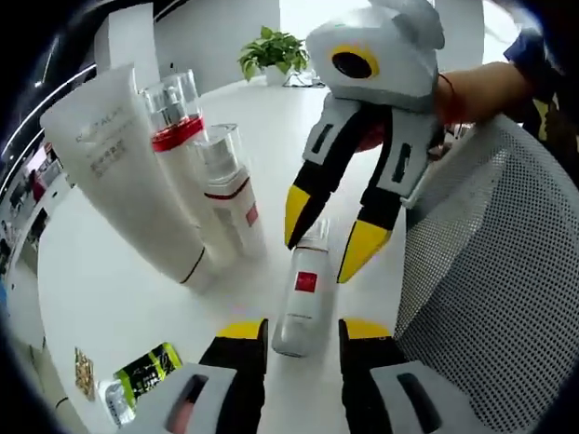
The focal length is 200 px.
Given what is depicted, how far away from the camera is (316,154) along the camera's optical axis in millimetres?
139

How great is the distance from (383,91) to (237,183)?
0.110 meters

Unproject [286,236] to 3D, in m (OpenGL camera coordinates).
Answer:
(-0.003, -0.015, -0.152)

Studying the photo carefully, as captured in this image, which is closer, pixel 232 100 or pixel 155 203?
pixel 155 203

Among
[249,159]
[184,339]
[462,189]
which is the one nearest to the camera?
[184,339]

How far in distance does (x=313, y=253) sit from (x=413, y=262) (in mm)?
119

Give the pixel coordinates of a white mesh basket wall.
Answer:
[496,273]

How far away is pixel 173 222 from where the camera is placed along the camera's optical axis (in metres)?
0.118

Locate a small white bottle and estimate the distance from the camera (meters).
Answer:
(304, 291), 0.128 meters

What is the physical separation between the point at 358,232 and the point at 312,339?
74 mm

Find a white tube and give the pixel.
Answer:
(123, 180)

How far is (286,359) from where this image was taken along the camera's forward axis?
119 millimetres

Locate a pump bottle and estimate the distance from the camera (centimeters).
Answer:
[228, 185], 11.8 centimeters

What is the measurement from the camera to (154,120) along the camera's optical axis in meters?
0.094

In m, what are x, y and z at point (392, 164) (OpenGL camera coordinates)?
(0.061, 0.033, -0.104)

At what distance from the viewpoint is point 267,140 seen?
0.364m

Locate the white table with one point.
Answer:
(114, 292)

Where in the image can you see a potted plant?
(275, 54)

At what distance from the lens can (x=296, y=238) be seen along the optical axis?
0.153 m

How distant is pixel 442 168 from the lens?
183 millimetres

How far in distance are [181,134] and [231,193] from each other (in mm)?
53

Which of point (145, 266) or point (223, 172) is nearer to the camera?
point (223, 172)

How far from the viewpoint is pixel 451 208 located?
0.167 m
